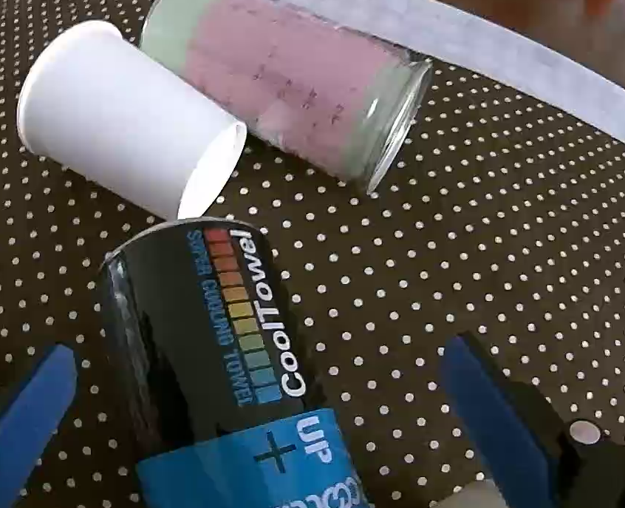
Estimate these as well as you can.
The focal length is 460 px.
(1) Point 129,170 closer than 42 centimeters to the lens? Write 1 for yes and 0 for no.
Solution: 1
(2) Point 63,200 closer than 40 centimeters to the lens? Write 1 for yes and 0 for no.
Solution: 1
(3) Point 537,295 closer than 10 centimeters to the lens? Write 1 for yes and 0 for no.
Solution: 0
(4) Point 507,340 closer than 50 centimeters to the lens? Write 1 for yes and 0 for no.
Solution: 1
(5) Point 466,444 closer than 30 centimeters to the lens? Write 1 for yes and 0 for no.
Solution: 1
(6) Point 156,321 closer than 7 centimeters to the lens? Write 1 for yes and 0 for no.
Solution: 0
